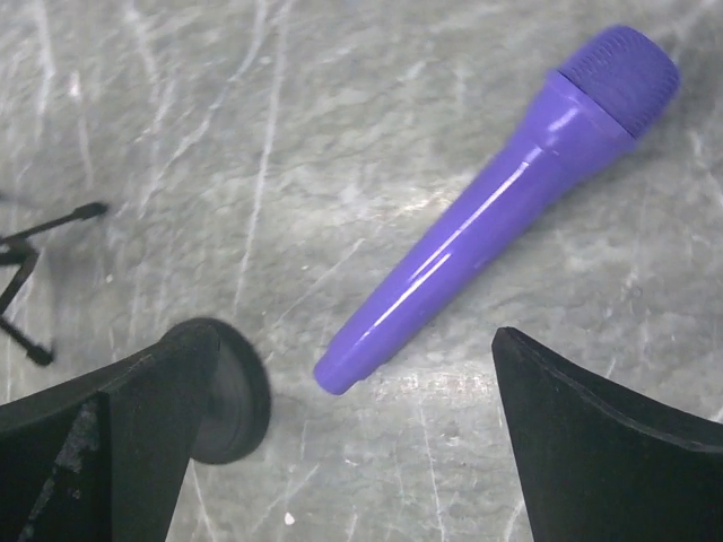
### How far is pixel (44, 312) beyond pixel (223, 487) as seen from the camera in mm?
About 92 mm.

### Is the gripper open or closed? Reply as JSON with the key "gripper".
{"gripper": "open"}

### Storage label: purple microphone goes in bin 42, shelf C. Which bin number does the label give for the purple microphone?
Bin 42

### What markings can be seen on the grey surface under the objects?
Pale scratches and scuffs

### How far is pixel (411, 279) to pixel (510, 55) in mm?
It comes to 124 mm.

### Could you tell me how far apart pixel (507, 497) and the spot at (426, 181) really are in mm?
Around 182 mm.

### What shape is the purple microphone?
It is a long, slim rod that widens into a thicker head at one end.

